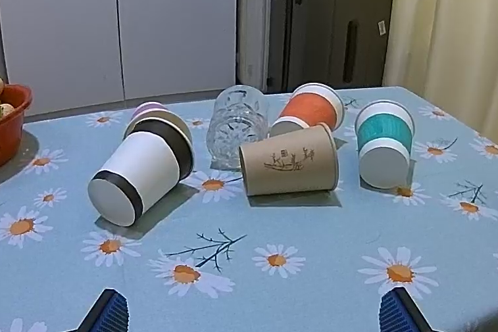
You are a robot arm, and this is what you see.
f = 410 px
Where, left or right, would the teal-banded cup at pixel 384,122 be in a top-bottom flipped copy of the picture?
Right

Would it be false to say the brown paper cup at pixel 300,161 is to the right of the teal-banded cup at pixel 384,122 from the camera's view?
Yes

